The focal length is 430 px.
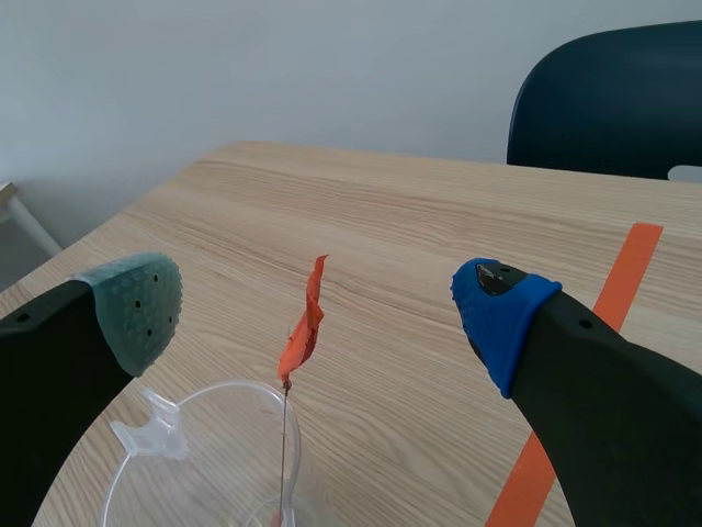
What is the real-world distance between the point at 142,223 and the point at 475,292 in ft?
2.009

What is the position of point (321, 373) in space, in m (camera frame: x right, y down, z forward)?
(-0.027, 0.084, 0.323)

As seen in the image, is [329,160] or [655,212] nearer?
[655,212]

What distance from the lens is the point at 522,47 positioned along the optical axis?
0.893 meters

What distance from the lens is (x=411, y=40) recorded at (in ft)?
2.863

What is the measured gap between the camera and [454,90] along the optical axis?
94.1 cm

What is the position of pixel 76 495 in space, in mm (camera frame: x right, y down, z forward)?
(-201, 168, 303)

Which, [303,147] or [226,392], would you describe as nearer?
[226,392]

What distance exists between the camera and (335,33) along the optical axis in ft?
2.810

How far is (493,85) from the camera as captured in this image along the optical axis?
0.939 metres

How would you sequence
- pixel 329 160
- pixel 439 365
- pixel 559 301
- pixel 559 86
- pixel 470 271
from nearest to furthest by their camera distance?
pixel 559 301, pixel 470 271, pixel 439 365, pixel 559 86, pixel 329 160

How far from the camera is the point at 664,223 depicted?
1.097 ft

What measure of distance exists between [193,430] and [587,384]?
20.7 cm

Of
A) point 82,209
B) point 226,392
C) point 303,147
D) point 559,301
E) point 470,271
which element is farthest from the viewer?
point 82,209

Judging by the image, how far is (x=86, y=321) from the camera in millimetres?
91

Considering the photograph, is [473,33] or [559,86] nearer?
[559,86]

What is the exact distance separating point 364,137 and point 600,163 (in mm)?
607

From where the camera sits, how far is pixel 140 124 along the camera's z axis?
3.112 ft

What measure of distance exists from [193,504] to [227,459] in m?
0.029

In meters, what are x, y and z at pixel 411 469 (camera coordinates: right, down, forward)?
(0.032, 0.122, 0.251)

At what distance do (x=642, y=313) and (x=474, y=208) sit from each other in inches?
7.06

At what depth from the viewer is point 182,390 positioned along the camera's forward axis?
34.9cm

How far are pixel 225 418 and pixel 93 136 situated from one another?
97.0 cm
